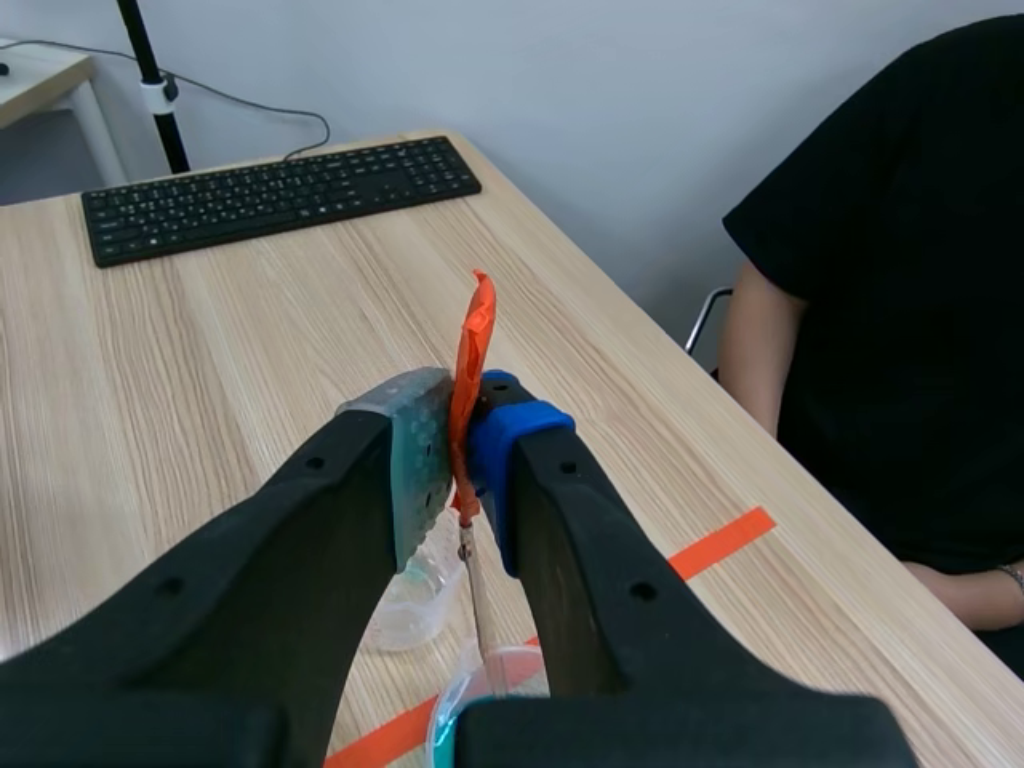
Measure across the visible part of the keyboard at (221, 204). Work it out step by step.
True size ≈ 41.7 cm
Endpoints: (89, 231), (461, 158)
Size in pixels = √((461 - 89)² + (231 - 158)²) = 379 px
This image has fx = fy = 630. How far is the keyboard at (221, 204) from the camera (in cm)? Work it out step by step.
Depth = focal length · true size / size in pixels = 630 · 41.7 / 379 = 69.3 cm
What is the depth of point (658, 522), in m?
0.488
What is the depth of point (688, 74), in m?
0.765
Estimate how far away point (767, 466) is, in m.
0.535
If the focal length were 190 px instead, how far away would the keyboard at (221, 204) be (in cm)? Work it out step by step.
Depth = focal length · true size / size in pixels = 190 · 41.7 / 379 = 20.9 cm
